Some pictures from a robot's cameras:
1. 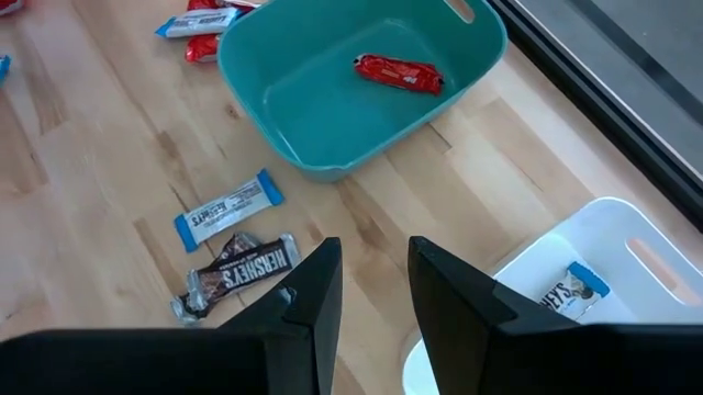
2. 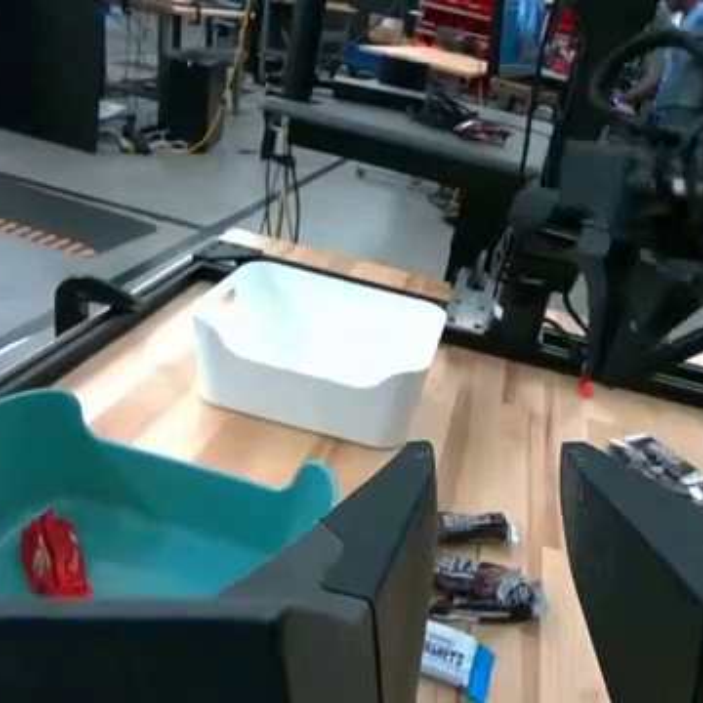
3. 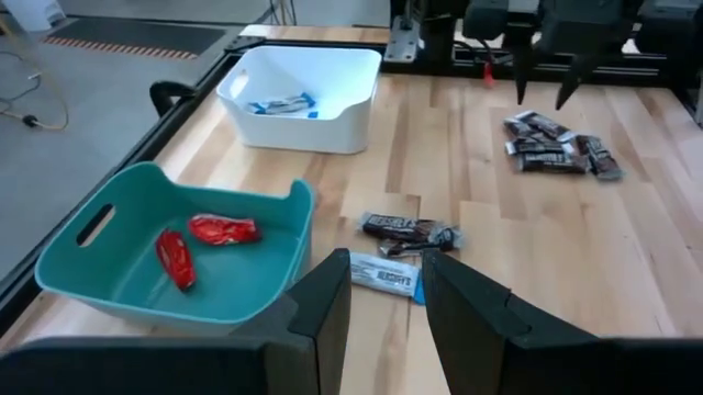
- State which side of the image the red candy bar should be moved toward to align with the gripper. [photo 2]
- right
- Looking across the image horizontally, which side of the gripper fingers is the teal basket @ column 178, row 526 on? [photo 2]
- left
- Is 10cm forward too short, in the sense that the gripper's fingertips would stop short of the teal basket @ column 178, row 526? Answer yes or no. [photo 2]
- yes
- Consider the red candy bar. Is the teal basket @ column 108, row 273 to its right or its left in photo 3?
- left
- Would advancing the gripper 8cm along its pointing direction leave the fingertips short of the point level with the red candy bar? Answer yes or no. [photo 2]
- yes
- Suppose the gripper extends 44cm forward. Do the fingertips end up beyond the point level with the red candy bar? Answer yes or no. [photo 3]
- yes
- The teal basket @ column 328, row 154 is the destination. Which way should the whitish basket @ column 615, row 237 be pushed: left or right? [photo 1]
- left
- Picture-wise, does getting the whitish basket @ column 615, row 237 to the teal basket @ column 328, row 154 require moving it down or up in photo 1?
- up
